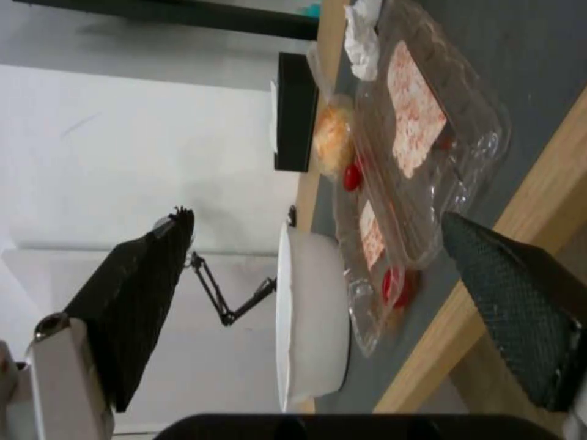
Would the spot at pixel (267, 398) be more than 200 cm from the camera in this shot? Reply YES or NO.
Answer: NO
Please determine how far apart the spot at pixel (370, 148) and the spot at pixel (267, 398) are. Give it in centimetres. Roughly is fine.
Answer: 111 cm
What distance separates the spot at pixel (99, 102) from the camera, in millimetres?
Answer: 815 mm
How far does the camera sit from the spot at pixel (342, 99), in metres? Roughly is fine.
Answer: 0.44 m
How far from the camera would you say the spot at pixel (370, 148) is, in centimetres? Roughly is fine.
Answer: 33 cm
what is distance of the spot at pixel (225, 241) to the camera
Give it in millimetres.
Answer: 1138 mm
